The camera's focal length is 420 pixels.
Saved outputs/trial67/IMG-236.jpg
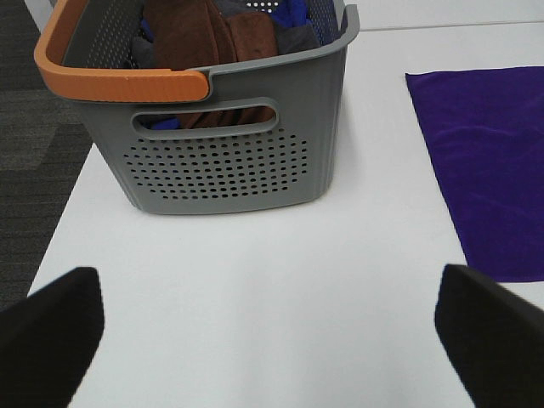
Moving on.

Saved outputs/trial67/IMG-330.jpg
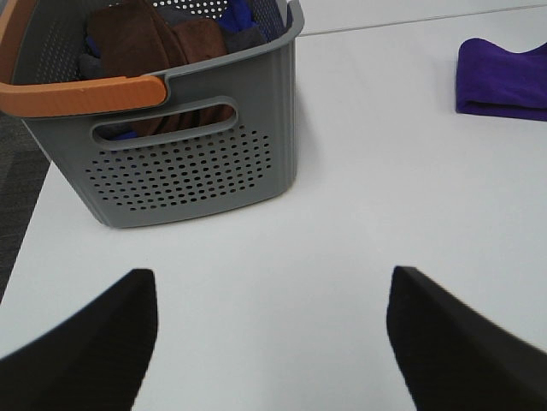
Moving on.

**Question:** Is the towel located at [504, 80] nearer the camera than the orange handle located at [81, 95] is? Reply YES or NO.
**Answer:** NO

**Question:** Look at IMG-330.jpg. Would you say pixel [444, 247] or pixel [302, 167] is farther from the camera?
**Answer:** pixel [302, 167]

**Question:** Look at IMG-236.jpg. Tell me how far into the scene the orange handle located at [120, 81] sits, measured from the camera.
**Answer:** 326 millimeters

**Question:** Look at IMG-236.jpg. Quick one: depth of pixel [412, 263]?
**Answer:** 421 millimeters

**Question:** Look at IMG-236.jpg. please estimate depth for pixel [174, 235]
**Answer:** 463 millimeters

